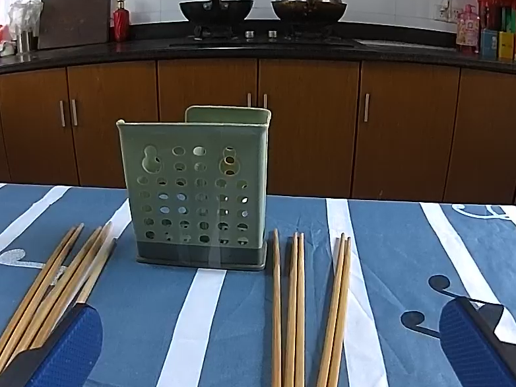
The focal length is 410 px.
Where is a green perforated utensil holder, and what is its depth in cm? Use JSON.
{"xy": [193, 174], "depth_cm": 34.6}
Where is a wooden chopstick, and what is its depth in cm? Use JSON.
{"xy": [340, 251], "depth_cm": 40.8}
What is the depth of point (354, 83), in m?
1.450
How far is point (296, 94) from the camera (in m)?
1.464
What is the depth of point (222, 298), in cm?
34.0
